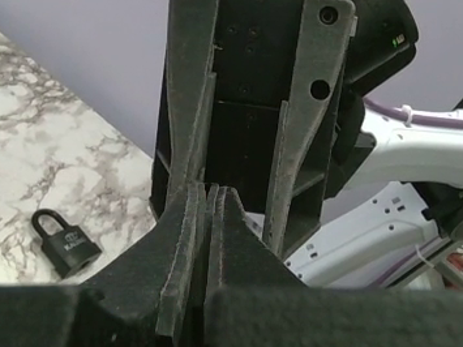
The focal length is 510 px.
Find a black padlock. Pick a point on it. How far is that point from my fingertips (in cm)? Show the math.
Where the fingertips would meet: at (209, 199), depth ≈ 14.9 cm
Black padlock: at (69, 251), depth ≈ 58.7 cm
Forward = object depth − fingertip depth = 58.7 − 14.9 = 43.8 cm
Right of the fingertips ≈ -18.1 cm
Down from the fingertips ≈ 11.6 cm
Straight-line distance = √(forward² + right² + down²) = √(43.8² + (-18.1)² + 11.6²) = 48.8 cm
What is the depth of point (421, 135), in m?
0.422
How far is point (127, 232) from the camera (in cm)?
70.4
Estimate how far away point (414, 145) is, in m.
0.413
